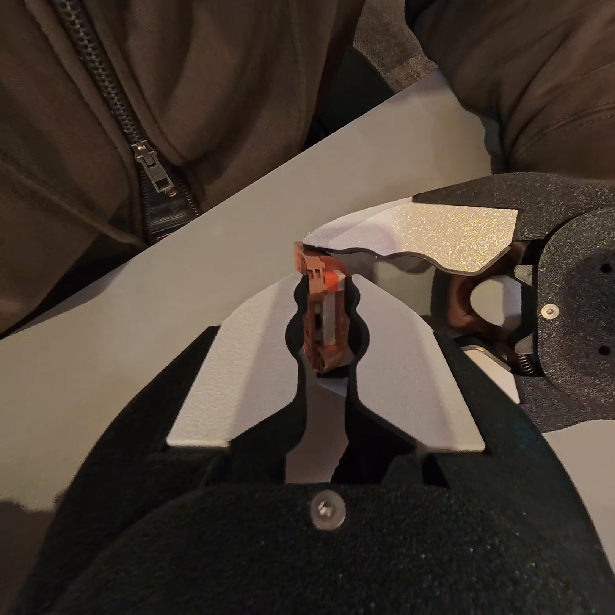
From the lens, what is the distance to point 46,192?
0.441ft

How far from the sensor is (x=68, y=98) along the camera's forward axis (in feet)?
0.412

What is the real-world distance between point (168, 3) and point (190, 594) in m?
0.187

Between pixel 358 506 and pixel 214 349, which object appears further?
pixel 214 349

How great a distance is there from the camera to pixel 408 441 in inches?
2.53

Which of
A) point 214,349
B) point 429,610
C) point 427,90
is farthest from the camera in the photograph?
point 427,90

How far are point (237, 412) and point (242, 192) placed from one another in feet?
0.632

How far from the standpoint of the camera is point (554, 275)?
0.348ft

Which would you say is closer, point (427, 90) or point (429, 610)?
point (429, 610)

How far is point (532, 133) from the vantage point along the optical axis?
18.8 centimetres

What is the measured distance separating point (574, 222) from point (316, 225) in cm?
15.4

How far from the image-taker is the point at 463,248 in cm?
11.9

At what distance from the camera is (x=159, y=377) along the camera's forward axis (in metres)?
0.081

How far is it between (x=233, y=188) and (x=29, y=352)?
17.5 cm

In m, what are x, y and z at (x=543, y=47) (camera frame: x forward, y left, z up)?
(0.181, -0.153, 0.168)

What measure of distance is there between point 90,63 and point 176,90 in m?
0.039

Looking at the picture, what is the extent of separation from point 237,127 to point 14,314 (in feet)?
0.556

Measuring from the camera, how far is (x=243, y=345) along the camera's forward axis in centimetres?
9.0

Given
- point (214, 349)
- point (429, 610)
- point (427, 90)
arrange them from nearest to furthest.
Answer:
point (429, 610) → point (214, 349) → point (427, 90)

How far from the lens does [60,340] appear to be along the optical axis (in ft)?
0.701

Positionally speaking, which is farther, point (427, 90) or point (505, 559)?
point (427, 90)

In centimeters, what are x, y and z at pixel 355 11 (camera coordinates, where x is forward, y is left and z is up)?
(20.4, -3.4, 20.7)

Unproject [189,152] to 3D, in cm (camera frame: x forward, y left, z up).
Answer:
(18.0, 6.8, 9.1)
